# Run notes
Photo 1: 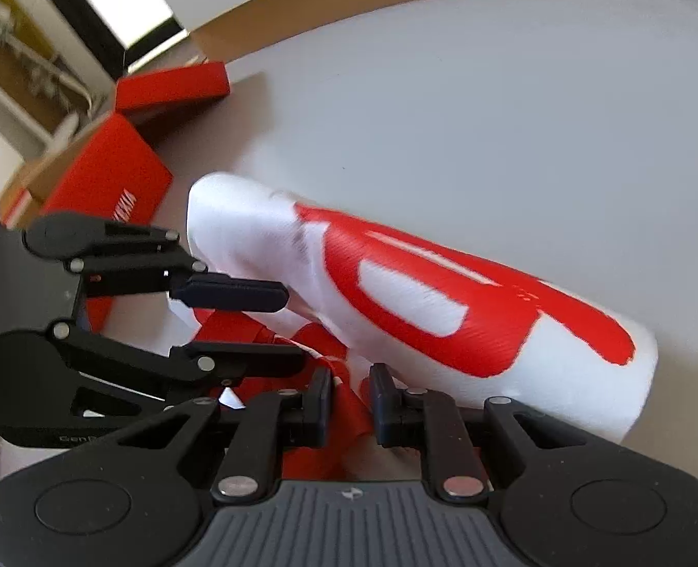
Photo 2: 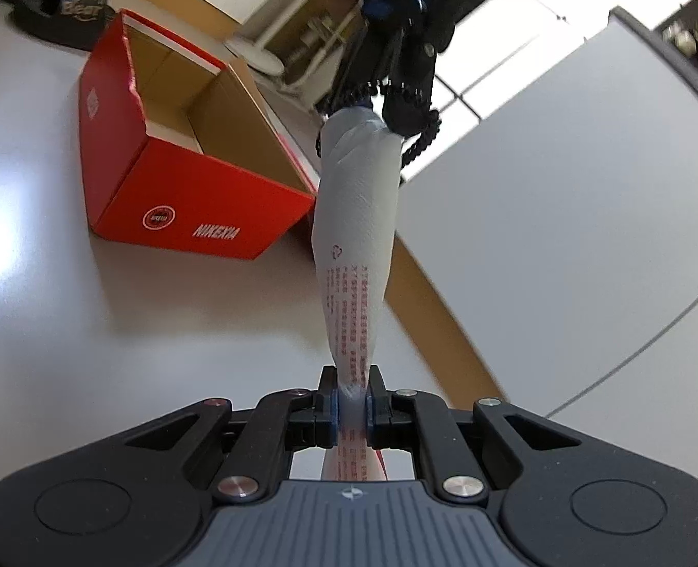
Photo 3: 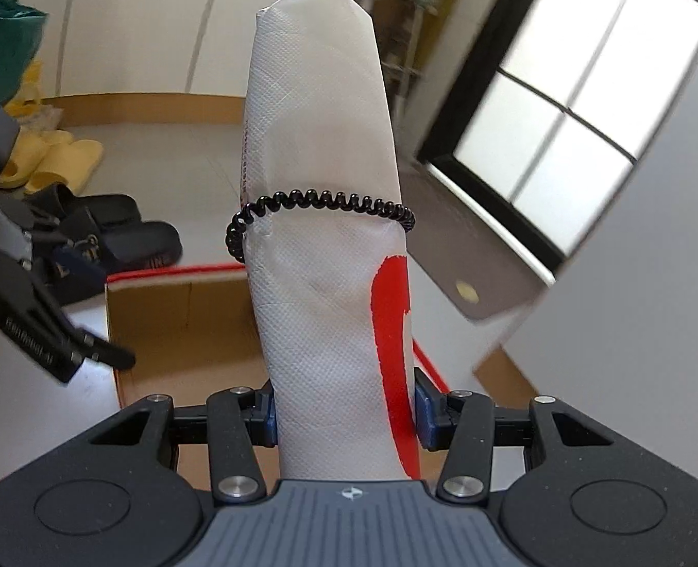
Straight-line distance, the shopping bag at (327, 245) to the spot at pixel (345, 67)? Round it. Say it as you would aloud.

six centimetres

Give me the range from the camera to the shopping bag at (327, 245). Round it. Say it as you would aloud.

ten centimetres

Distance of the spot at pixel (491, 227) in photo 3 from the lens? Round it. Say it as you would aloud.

one hundred eleven centimetres

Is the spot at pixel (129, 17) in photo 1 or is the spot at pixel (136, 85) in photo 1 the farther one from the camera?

the spot at pixel (129, 17) in photo 1

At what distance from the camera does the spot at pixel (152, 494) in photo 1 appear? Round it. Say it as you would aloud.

five centimetres

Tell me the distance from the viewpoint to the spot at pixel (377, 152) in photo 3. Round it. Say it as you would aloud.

eleven centimetres

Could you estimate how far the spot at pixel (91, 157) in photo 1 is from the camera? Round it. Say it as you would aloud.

twenty-nine centimetres

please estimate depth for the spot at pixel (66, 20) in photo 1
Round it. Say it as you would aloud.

ninety centimetres

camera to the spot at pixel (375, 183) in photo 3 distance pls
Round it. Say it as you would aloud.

eleven centimetres

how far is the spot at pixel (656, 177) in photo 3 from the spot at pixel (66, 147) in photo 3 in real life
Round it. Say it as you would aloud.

one hundred five centimetres

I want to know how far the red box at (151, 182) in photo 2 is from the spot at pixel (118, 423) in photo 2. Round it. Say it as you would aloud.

sixteen centimetres

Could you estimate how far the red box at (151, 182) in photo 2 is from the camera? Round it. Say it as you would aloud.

twenty-four centimetres

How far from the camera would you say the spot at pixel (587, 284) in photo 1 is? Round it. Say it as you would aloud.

seventeen centimetres

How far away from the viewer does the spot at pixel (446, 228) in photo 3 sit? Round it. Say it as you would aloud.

one hundred centimetres

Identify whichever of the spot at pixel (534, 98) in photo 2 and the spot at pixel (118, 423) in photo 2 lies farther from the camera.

the spot at pixel (534, 98) in photo 2

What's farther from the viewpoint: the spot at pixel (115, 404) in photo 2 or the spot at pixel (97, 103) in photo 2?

the spot at pixel (97, 103) in photo 2

